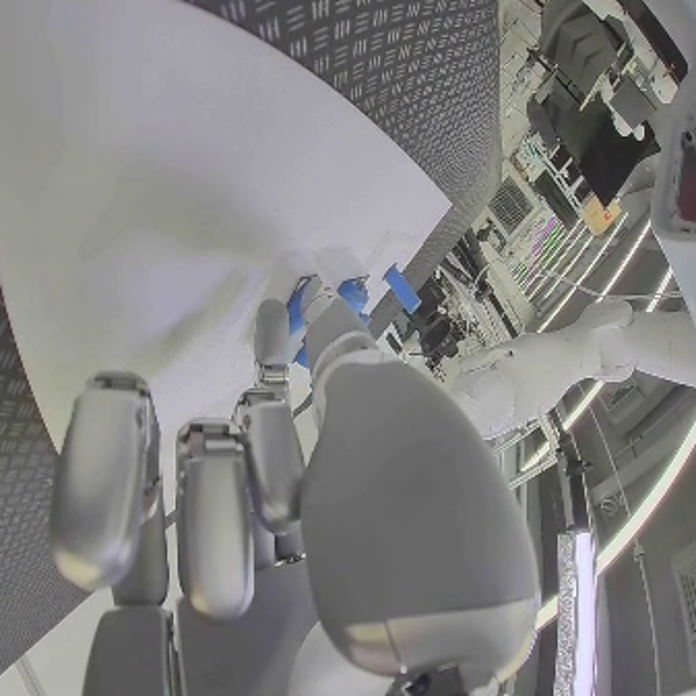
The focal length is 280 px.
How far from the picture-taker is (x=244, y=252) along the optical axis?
0.347ft

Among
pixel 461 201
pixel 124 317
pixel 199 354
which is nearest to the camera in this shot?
pixel 124 317

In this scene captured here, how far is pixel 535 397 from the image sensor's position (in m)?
0.383

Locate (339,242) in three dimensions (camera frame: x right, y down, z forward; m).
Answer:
(-0.004, -0.051, 0.167)

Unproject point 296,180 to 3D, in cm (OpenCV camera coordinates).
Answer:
(-1.9, -5.3, 10.2)

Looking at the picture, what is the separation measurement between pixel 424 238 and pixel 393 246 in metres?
0.096

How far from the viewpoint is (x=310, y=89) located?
0.252ft

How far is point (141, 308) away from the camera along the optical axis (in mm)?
77

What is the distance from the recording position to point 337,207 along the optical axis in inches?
5.48

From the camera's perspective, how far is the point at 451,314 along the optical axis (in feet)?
6.266

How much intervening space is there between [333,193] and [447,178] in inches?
6.90

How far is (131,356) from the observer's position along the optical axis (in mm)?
85

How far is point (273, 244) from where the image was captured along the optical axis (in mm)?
118

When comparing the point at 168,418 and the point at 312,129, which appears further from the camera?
the point at 168,418

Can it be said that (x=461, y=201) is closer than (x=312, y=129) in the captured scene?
No

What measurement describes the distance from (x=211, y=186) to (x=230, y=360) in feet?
0.326

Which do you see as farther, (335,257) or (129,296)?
(335,257)

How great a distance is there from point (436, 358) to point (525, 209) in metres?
1.653

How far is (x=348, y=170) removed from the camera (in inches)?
4.85

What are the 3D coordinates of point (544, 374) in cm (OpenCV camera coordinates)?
(31.3, 2.4, 38.5)

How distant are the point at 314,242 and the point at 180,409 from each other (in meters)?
0.110

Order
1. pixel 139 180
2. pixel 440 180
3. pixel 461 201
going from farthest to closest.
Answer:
pixel 461 201, pixel 440 180, pixel 139 180

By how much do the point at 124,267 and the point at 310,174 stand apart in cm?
7.4
